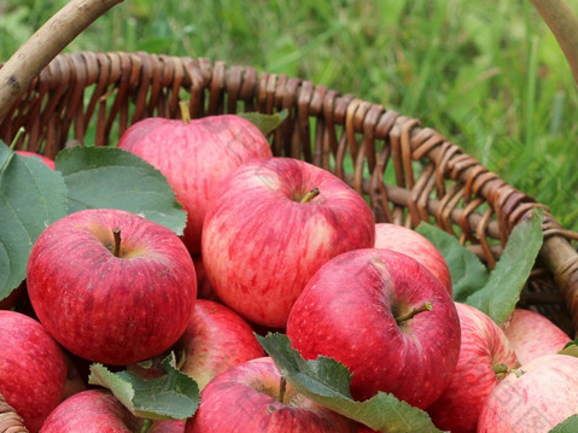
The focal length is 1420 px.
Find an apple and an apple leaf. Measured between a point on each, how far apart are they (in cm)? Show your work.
Apple: pixel (278, 234), depth ≈ 62.2 cm
Apple leaf: pixel (339, 393), depth ≈ 53.4 cm
Gap in the image plane ≈ 7.0 cm
Depth gap = 62.2 - 53.4 = 8.8 cm
Straight-line distance = √(gap in the image plane² + depth gap²) = √(7.0² + 8.8²) = 11.2 cm
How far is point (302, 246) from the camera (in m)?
0.621
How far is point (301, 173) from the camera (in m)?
0.664
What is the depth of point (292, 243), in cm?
62.1
